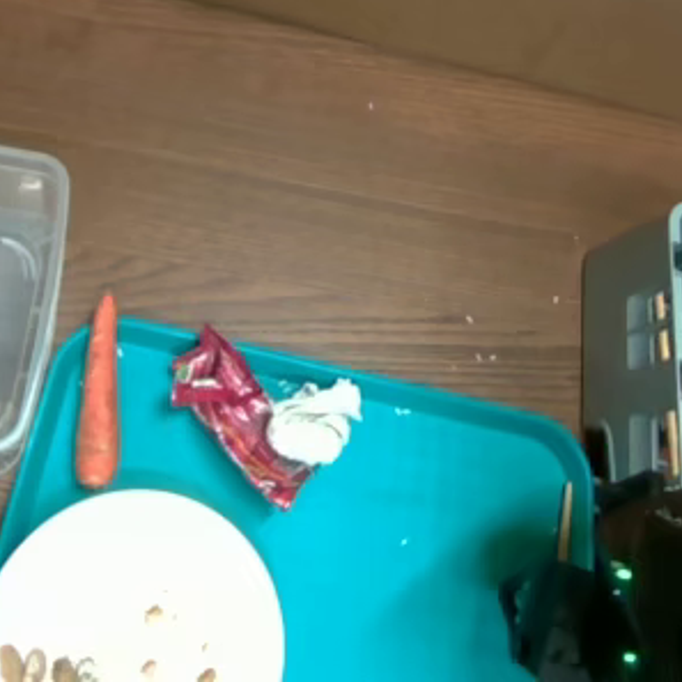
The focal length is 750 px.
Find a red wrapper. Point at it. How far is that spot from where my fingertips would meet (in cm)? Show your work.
Where the fingertips would meet: at (273, 535), depth: about 9.5 cm
Red wrapper: at (219, 386), depth: about 51.0 cm
Ahead = object depth - fingertip depth = 51.0 - 9.5 = 41.5 cm
Right of the fingertips: about -4.1 cm
Down from the fingertips: about 4.5 cm
Straight-line distance = sqrt(ahead^2 + right^2 + down^2) = sqrt(41.5^2 + (-4.1)^2 + 4.5^2) = 41.9 cm
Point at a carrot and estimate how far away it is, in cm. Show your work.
Location: (97, 444)
Edges: (97, 308), (97, 487)
Span in pixels = 487 - 308 = 179 px
True span: about 11.8 cm
Distance from the camera = focal length * true span / span in pixels = 750 * 11.8 / 179 = 49.4 cm
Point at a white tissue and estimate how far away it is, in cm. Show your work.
Location: (315, 414)
Edges: (313, 384), (313, 465)
Span in pixels = 465 - 384 = 81 px
True span: about 5.7 cm
Distance from the camera = focal length * true span / span in pixels = 750 * 5.7 / 81 = 52.8 cm
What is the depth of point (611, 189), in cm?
70.3
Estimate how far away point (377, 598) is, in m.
0.513
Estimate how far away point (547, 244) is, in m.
0.662
